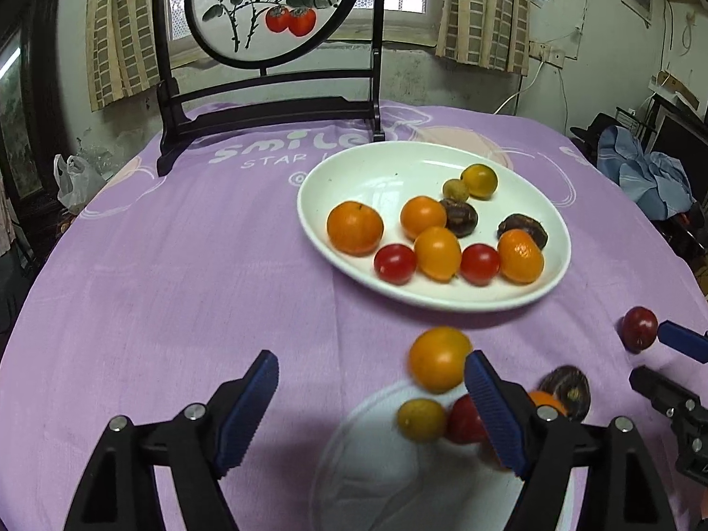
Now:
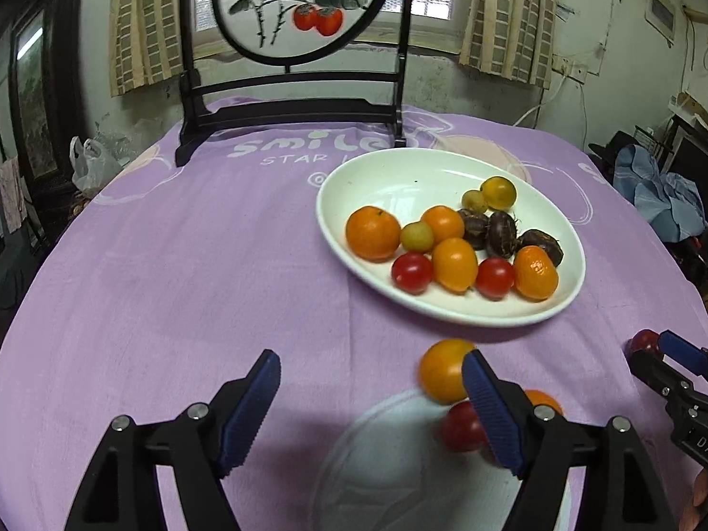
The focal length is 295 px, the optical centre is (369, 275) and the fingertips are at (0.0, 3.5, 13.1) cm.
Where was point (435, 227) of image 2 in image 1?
[416, 217]
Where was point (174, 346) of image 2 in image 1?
[166, 353]
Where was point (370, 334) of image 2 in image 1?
[358, 327]
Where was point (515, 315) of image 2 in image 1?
[502, 299]
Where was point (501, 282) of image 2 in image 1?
[485, 267]
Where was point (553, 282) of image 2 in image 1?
[538, 265]
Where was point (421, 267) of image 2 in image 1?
[404, 257]
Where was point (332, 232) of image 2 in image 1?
[314, 229]
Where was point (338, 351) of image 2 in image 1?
[327, 347]
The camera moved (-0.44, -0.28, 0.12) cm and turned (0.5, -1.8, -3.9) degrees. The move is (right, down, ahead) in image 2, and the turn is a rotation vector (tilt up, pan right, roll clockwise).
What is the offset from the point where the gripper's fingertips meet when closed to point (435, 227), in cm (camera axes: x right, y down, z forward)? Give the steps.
Match in image 1: (416, 217)
Lens distortion: small
With the camera's turn undone = (416, 217) rotated by (-0.5, 1.8, 3.9) degrees = (429, 223)
Disparity in x = 429 - 435 = -6 px, too small to triangulate
Depth by eye ≈ 22.5 cm
Right of the camera ≈ 5.1 cm
Down from the camera ≈ -3.8 cm
From the fingertips = (right, down, depth) - fingertips = (5.1, -3.8, 22.5) - (0.0, 3.5, 13.1) = (5.1, -7.3, 9.4) cm
Is that point where the fingertips would close? no
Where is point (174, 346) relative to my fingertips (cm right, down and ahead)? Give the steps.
Match in image 1: (166, 353)
Lens distortion: too large to triangulate
Depth by eye ≈ 17.1 cm
Right of the camera ≈ -13.9 cm
Down from the camera ≈ 5.0 cm
From the fingertips = (right, down, depth) - fingertips = (-13.9, 5.0, 17.1) - (0.0, 3.5, 13.1) = (-13.9, 1.5, 4.0) cm
Is that point where the fingertips would close? no
